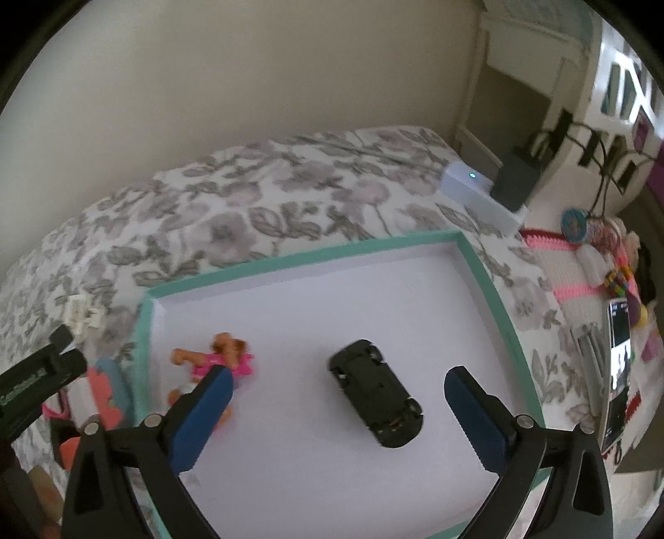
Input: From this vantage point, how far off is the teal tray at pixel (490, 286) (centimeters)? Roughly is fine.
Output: 19 cm
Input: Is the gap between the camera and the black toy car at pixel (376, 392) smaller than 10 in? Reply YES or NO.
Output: YES
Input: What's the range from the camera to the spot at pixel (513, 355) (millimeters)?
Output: 167 mm
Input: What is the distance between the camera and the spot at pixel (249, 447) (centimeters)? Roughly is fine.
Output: 15 cm
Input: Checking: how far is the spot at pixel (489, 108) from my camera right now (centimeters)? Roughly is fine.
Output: 35 cm
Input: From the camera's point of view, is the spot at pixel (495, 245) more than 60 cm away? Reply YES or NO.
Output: NO
